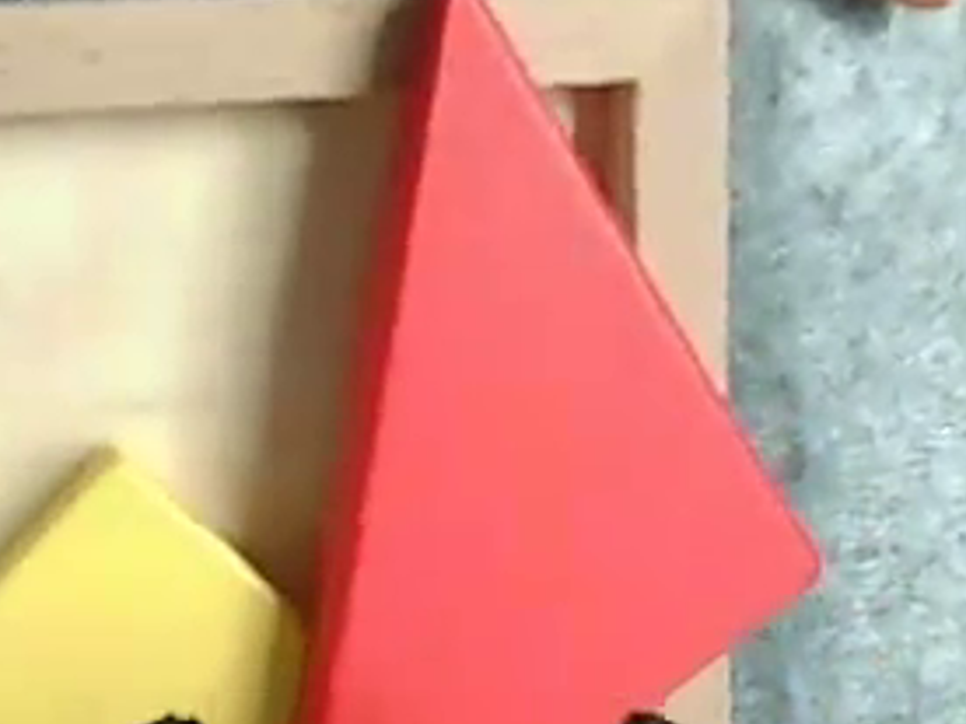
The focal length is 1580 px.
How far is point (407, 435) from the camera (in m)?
0.14
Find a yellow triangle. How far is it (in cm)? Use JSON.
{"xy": [120, 617], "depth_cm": 14.8}
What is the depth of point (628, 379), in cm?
14.7
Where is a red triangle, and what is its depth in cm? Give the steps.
Location: (565, 529)
Edge pixels: (341, 481), (812, 568)
Size in the image = √((812 − 341)² + (568 − 481)²) = 479 px
True size ≈ 4.8 cm
Depth = focal length × true size ÷ size in the image = 1580 × 4.8 ÷ 479 = 15.8 cm
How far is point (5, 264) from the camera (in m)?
0.15
